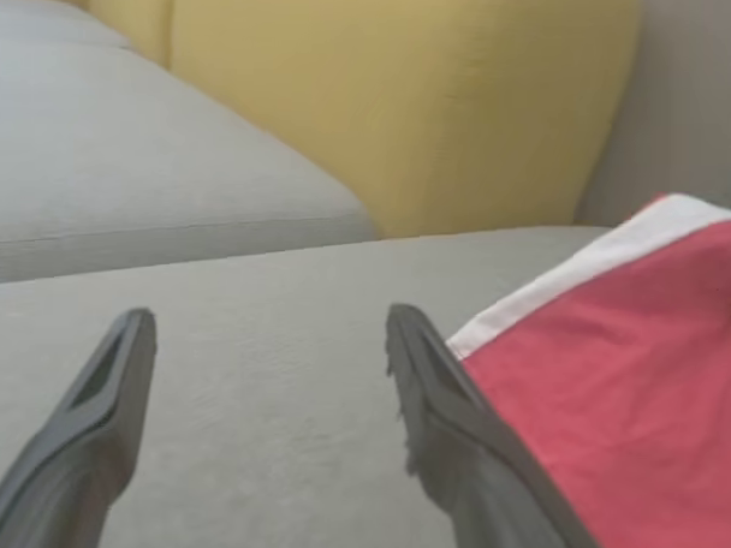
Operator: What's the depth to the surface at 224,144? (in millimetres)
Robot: 766 mm
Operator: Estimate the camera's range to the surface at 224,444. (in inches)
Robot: 10.4 in
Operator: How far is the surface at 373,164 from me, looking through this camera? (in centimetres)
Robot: 80.9 cm
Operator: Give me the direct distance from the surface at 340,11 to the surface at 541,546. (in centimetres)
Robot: 89.4 cm
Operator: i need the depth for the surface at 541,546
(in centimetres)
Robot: 6.6 cm
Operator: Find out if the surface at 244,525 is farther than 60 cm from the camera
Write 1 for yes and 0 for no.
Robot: 0
